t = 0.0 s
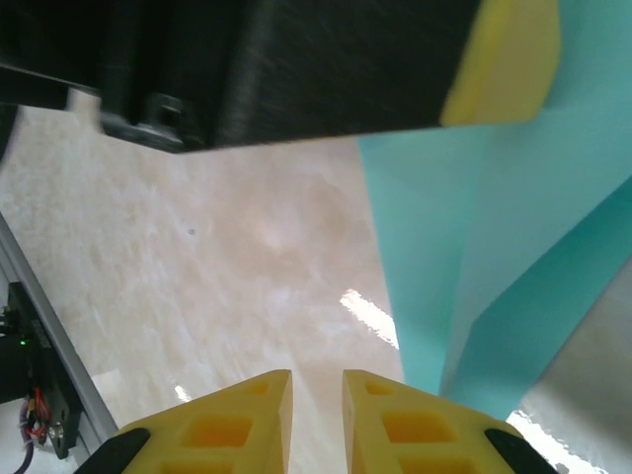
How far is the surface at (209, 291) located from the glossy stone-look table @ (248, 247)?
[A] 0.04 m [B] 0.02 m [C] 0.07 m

[A]

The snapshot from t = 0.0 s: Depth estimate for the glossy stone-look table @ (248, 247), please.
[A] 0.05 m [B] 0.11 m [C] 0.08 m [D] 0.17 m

[D]

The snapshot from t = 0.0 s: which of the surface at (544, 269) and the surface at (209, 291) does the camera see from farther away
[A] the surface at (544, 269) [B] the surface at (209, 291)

[B]

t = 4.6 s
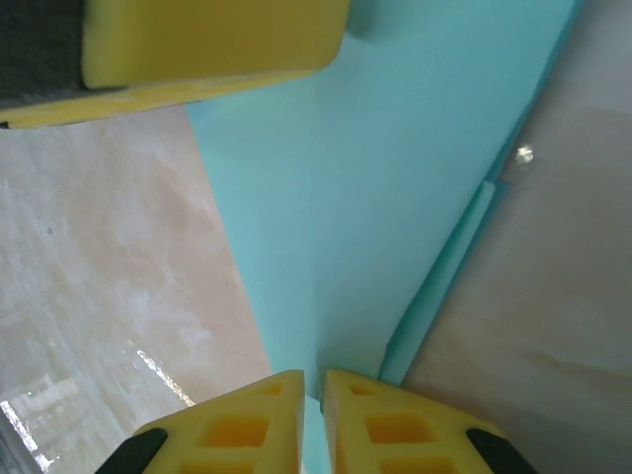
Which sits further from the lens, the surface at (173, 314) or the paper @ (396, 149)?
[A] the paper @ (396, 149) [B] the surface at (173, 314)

[B]

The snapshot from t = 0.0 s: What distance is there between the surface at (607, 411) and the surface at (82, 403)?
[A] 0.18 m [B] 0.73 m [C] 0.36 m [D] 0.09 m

[C]

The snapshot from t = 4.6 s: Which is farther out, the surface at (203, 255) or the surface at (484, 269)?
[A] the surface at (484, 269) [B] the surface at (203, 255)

[B]

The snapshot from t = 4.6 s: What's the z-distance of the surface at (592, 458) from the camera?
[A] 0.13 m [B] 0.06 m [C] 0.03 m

[B]

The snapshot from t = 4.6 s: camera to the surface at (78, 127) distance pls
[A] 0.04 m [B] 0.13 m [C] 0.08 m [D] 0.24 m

[B]

